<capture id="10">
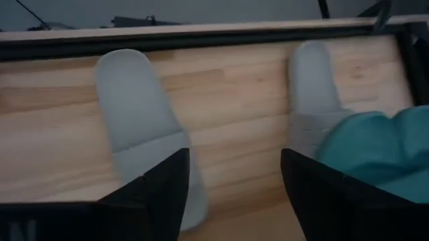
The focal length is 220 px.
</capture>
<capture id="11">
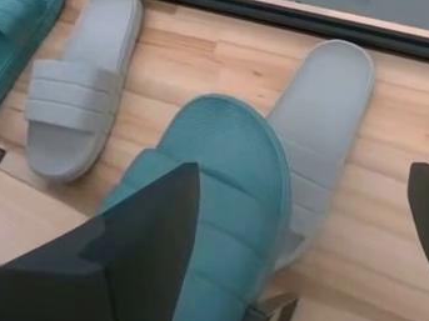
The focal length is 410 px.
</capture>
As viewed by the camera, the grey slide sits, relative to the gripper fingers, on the left.
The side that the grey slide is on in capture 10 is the left.
